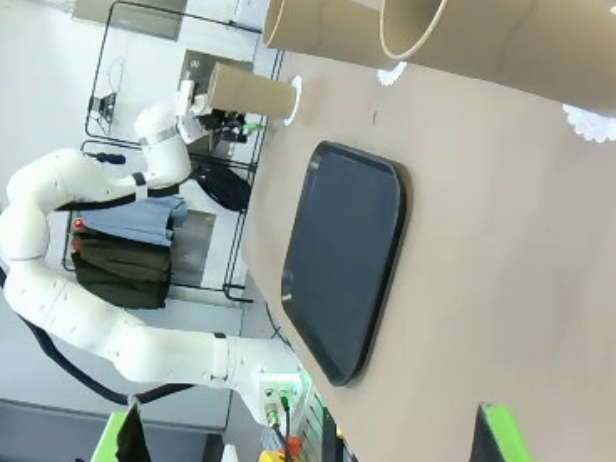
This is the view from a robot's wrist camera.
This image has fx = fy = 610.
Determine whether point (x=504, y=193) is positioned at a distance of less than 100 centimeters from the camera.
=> Yes
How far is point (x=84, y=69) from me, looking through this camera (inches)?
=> Close to 163 inches.
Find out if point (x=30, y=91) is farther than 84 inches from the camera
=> Yes
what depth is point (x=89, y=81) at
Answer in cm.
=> The camera is 418 centimeters from point (x=89, y=81).
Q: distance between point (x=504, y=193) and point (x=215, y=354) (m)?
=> Around 0.82 meters.
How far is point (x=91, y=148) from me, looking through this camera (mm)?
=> About 4243 millimeters from the camera.
